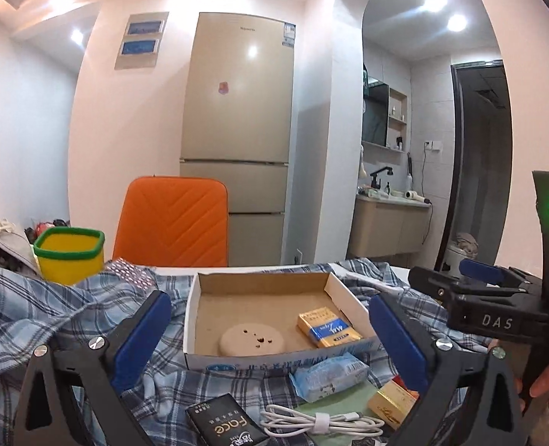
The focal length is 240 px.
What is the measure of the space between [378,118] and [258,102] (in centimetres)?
125.1

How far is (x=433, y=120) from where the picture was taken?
1648mm

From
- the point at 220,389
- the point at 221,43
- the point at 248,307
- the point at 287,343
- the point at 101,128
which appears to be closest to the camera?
the point at 220,389

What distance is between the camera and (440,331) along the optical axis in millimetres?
271

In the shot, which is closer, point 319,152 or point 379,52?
point 319,152

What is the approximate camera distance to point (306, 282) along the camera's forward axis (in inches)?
16.24

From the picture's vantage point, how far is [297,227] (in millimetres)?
1636

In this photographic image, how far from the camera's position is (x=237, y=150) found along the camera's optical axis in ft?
3.416

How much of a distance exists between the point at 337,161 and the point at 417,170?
45.79 inches

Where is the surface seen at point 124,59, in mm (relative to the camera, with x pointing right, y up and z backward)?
(-1032, 1145, -1088)

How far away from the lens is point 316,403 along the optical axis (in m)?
0.183

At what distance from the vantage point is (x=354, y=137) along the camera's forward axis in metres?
1.290

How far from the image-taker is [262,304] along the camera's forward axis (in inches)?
14.47

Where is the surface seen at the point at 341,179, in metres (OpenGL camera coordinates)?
(0.394, 0.255, -1.329)

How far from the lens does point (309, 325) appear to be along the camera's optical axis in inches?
11.74

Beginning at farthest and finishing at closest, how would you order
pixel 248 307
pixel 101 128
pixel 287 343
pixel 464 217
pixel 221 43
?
pixel 464 217, pixel 101 128, pixel 221 43, pixel 248 307, pixel 287 343

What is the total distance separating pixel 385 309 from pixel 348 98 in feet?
4.689

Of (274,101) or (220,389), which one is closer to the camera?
(220,389)

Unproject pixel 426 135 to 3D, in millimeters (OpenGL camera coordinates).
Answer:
(1421, 819, -1750)

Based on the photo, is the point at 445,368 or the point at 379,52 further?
the point at 379,52

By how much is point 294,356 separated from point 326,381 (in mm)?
47

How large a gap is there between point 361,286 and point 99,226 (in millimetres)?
1693

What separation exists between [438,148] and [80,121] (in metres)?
2.853
